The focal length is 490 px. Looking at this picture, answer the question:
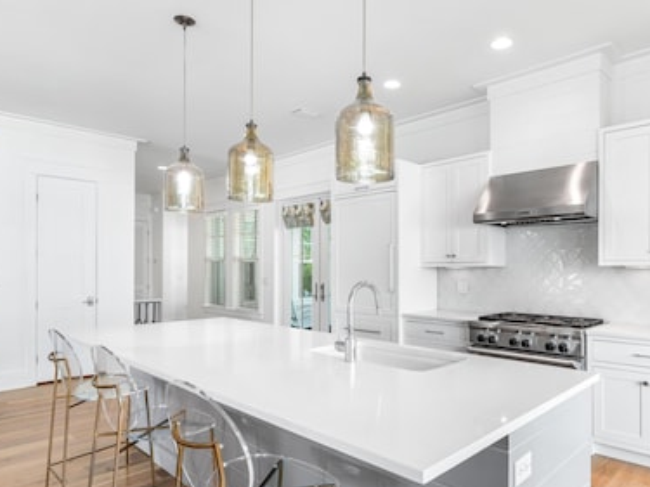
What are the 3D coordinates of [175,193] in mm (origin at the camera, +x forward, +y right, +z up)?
(2975, -861, 286)

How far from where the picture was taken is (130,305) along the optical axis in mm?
6194

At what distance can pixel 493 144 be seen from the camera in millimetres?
3985

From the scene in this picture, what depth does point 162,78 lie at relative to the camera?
4159 mm

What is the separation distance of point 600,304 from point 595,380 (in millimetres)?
2040

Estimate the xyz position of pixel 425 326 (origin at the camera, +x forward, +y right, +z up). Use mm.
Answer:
(4138, 878, -723)

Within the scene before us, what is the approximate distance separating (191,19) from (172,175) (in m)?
1.00

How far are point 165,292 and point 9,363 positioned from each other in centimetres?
355

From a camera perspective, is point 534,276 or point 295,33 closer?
point 295,33

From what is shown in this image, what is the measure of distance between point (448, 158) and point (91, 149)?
404 cm

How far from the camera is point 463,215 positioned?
163 inches

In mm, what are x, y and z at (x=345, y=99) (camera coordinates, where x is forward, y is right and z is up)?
(4438, 203, 1267)

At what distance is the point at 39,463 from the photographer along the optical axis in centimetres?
324

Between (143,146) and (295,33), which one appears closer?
(295,33)

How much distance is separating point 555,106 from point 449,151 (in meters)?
1.23

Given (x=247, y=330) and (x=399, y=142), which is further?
(x=399, y=142)

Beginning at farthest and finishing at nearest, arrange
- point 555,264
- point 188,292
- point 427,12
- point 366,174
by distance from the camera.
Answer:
point 188,292 → point 555,264 → point 427,12 → point 366,174

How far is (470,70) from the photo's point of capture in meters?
3.79

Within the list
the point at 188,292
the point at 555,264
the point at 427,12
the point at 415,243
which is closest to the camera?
the point at 427,12

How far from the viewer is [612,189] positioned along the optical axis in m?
3.24

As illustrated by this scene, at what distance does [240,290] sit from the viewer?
744 centimetres

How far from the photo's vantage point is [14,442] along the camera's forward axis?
364 cm

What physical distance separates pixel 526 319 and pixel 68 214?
4.95m
